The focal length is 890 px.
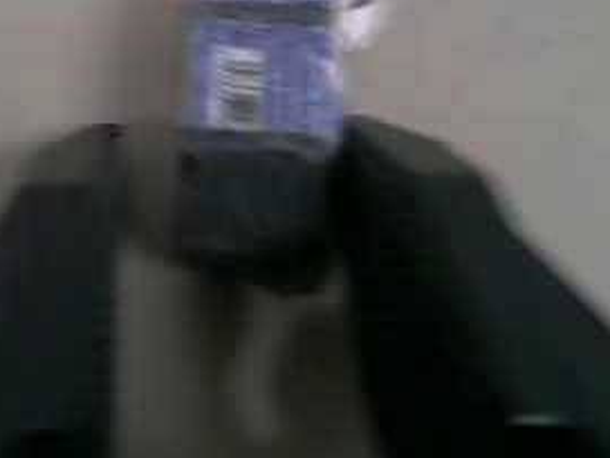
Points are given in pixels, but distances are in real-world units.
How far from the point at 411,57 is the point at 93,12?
42 mm

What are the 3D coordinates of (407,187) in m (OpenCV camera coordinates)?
(0.009, -0.004, 0.082)

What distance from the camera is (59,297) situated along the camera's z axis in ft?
0.223

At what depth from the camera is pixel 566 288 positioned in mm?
75

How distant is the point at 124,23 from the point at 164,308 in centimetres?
3.8

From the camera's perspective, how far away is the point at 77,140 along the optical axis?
9.4 cm

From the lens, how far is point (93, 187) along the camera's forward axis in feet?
0.261

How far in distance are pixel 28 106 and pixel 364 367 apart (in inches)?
2.04

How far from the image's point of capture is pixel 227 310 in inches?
4.05

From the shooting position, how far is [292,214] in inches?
3.70

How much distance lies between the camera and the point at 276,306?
10.4 cm

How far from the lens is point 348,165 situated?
93mm

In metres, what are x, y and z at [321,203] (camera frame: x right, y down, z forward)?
(0.002, -0.003, 0.095)

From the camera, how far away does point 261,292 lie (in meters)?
0.105

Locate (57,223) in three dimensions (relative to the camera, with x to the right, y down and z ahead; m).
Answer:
(-0.021, 0.000, 0.074)
